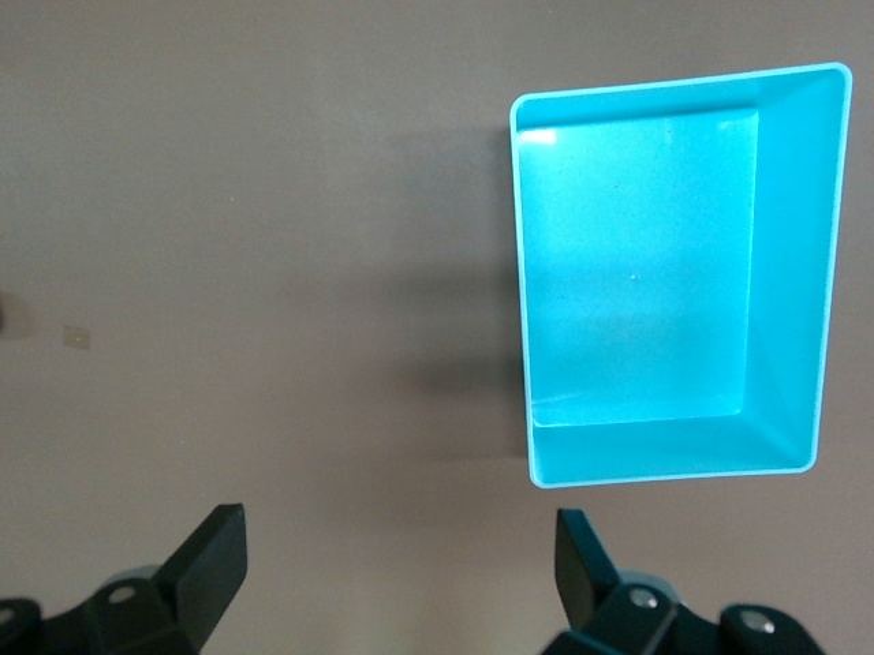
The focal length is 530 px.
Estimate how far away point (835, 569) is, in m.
0.575
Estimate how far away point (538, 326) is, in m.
0.524
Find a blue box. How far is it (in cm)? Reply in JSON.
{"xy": [678, 204], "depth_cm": 49.0}
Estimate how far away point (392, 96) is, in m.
0.480
